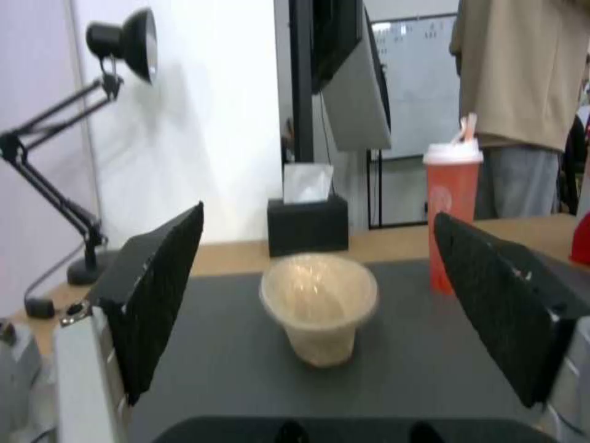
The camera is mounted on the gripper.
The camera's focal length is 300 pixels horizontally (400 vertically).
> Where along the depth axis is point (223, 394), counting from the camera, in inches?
13.4
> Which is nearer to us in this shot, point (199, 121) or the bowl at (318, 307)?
bowl at (318, 307)
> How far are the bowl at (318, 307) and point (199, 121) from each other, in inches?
22.4
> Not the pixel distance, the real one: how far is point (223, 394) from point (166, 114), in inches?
25.9
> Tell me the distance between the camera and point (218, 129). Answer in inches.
32.5
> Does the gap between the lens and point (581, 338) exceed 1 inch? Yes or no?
yes
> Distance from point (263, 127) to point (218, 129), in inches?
5.0
